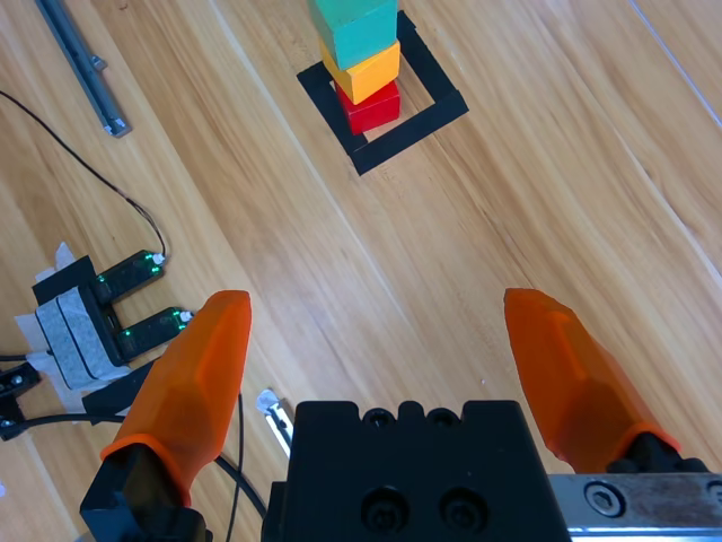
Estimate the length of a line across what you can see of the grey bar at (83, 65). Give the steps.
Physical size ≈ 2.2 cm
Edge pixels: (74, 71), (97, 58)
Size in pixels = √((97 − 74)² + (71 − 58)²) = 26 px
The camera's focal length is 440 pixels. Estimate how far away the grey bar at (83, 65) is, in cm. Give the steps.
Distance = focal length × physical size ÷ size in pixels = 440 × 2.2 ÷ 26 = 37.2 cm
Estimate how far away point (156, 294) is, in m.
0.361
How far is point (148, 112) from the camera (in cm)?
37.2
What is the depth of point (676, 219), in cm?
33.5
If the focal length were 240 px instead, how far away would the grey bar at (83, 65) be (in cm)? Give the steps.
Distance = focal length × physical size ÷ size in pixels = 240 × 2.2 ÷ 26 = 20.3 cm
